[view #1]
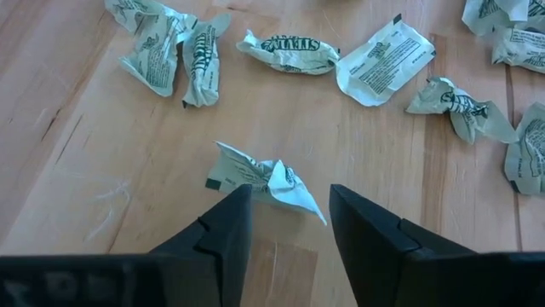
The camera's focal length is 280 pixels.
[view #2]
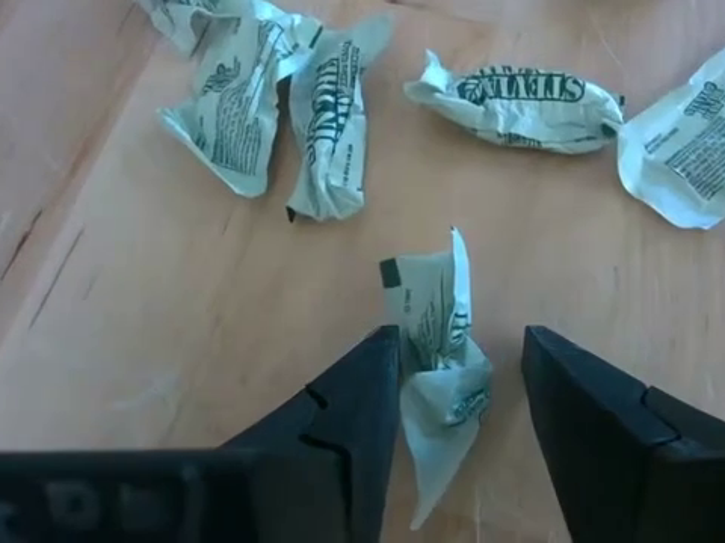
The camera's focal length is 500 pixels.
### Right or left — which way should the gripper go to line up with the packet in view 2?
Right.

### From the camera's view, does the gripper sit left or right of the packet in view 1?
Left.

